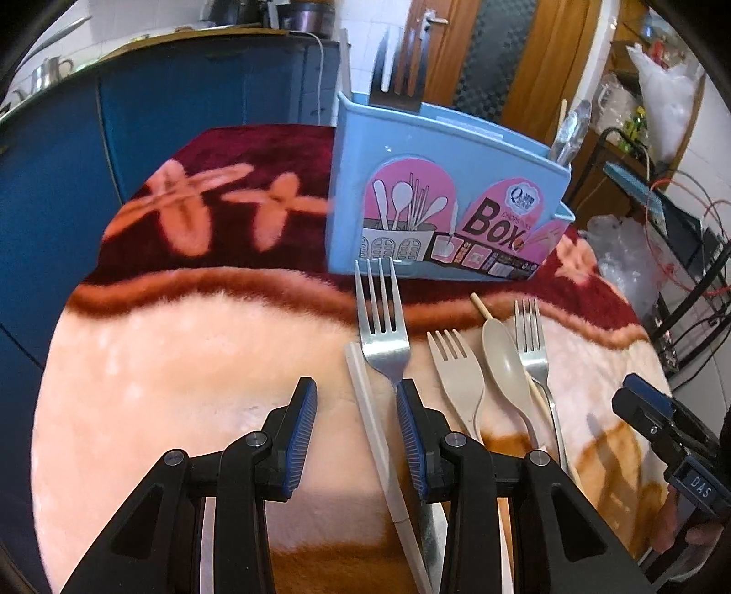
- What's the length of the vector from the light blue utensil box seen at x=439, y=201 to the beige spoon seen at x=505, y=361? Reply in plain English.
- The actual distance between the light blue utensil box seen at x=439, y=201 and the beige spoon seen at x=505, y=361 is close to 3.8 in.
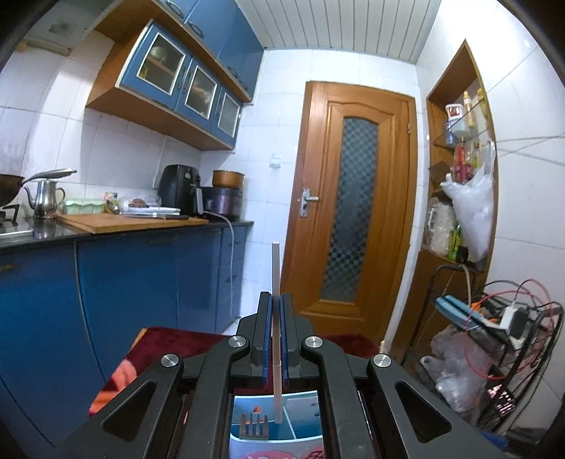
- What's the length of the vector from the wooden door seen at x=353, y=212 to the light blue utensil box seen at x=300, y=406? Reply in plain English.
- The actual distance between the wooden door seen at x=353, y=212 and the light blue utensil box seen at x=300, y=406 is close to 51.7 in.
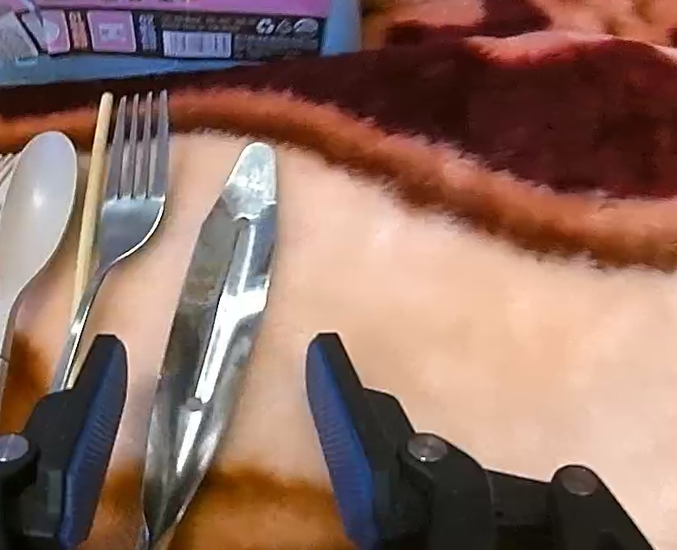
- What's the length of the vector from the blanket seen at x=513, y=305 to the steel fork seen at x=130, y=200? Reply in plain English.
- The actual distance between the blanket seen at x=513, y=305 and the steel fork seen at x=130, y=200 is close to 4.6 in.
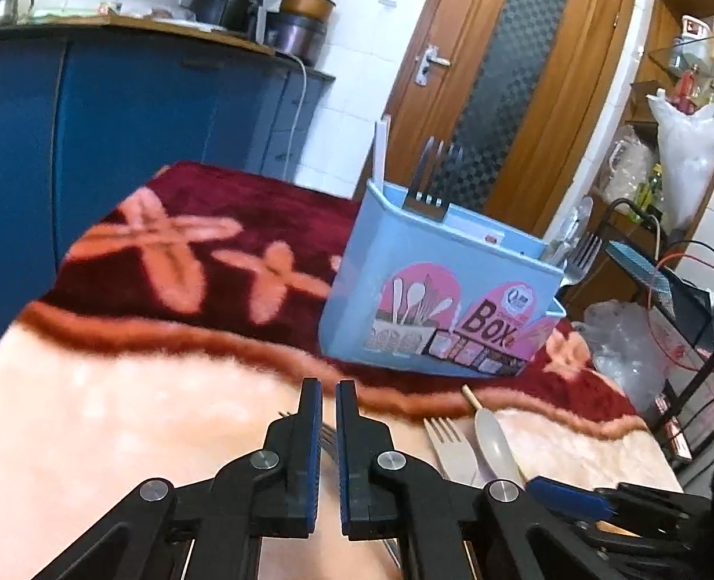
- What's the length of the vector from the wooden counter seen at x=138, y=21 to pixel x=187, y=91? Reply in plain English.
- The actual distance between the wooden counter seen at x=138, y=21 and pixel x=187, y=91 is close to 10.9 in.
